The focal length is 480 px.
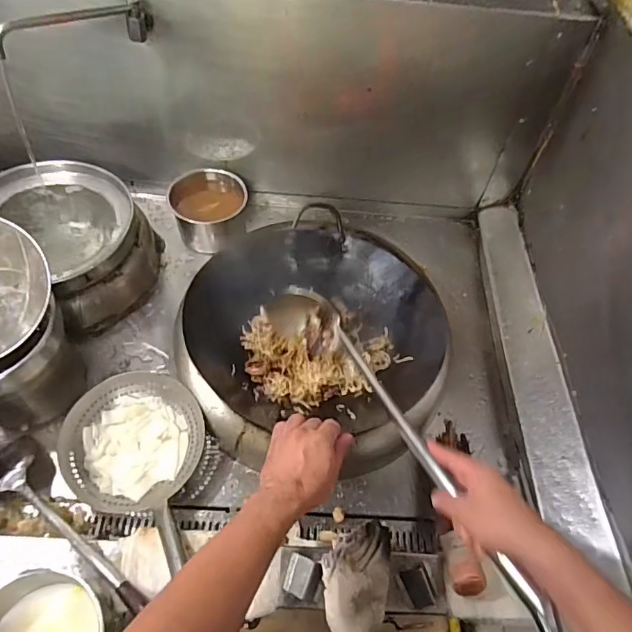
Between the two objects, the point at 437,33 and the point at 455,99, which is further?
the point at 455,99

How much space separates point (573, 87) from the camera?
0.936 meters

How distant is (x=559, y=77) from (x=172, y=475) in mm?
1045

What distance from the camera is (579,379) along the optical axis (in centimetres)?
84.6

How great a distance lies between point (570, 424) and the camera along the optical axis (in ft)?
2.766

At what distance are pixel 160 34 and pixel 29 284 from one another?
1.703 ft

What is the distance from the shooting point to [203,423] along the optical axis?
2.805ft

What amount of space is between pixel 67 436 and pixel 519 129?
108.7 centimetres

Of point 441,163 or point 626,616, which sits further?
point 441,163

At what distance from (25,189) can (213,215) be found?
0.376 m

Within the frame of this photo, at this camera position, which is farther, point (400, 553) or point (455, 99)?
point (455, 99)

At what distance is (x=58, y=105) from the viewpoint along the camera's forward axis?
112.1 centimetres

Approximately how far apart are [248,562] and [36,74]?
110.7cm

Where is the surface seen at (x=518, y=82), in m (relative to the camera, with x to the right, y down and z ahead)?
(0.405, -0.466, 0.972)

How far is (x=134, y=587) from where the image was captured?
2.269ft

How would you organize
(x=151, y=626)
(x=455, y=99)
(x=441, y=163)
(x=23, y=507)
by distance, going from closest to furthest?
1. (x=151, y=626)
2. (x=23, y=507)
3. (x=455, y=99)
4. (x=441, y=163)

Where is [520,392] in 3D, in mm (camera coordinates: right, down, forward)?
(396, 149, 918)

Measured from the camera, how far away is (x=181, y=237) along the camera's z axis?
3.750 feet

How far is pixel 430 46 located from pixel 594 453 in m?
0.785

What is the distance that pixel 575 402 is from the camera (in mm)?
856

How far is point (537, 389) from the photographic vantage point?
0.912 metres

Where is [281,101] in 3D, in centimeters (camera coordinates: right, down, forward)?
(-7.5, -46.6, 106.4)

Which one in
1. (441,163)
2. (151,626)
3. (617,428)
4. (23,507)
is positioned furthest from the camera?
(441,163)
